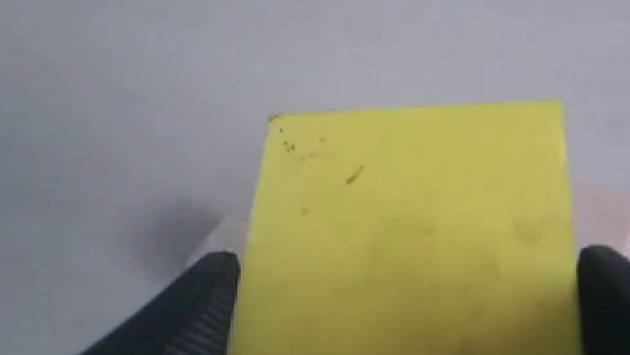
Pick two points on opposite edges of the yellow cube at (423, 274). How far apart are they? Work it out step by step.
Actual size: about 5.7 cm
Edges: (242, 274), (575, 274)
Size in the image = 575 - 242 = 333 px
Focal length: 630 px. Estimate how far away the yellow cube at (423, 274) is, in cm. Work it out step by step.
Distance from the camera = focal length * actual size / size in the image = 630 * 5.7 / 333 = 10.8 cm
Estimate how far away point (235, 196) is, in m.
0.40
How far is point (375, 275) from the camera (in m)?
0.11
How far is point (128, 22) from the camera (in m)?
0.51
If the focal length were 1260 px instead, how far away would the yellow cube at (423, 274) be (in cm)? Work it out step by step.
Distance from the camera = focal length * actual size / size in the image = 1260 * 5.7 / 333 = 21.6 cm
